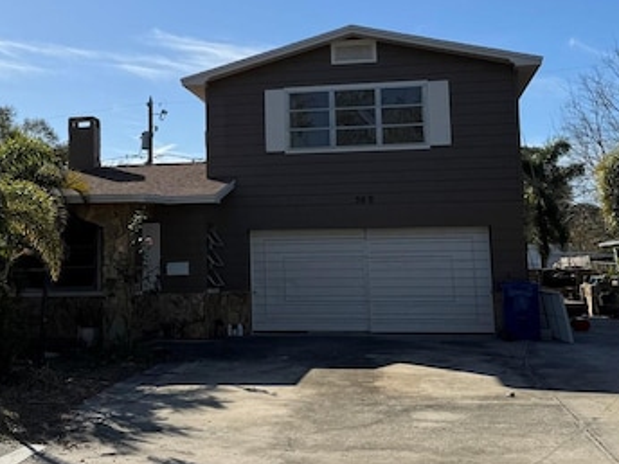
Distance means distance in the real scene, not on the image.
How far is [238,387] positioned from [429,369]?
9.47 ft

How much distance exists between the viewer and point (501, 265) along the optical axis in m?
16.5

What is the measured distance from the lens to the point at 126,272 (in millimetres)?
14713

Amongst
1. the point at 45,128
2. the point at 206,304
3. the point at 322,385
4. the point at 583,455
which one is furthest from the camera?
the point at 45,128

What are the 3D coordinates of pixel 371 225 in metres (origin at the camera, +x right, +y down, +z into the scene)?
(1.17, -0.14, 16.74)

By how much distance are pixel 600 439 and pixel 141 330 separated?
30.2 feet

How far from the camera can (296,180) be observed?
16.9 meters

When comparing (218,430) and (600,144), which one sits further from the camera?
(600,144)

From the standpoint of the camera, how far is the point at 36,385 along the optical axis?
36.4ft

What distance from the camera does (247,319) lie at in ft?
54.7

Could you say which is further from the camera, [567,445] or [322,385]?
[322,385]

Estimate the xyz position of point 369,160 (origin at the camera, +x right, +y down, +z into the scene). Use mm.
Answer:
(1147, -1379, 16767)

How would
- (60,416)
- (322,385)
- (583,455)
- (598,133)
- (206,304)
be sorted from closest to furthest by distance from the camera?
1. (583,455)
2. (60,416)
3. (322,385)
4. (206,304)
5. (598,133)

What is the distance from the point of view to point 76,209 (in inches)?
594

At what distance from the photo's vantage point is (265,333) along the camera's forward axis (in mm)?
16882

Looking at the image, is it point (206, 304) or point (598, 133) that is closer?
point (206, 304)

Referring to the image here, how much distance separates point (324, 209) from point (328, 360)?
4.10 metres

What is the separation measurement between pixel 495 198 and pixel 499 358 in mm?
3832

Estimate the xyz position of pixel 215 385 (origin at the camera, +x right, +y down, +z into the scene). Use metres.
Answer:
(-1.27, 2.04, 11.64)

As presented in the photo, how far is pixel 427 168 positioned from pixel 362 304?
9.48 ft

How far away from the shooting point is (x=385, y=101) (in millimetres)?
16839

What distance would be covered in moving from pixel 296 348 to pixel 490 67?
6480 mm

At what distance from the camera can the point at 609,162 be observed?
73.6ft
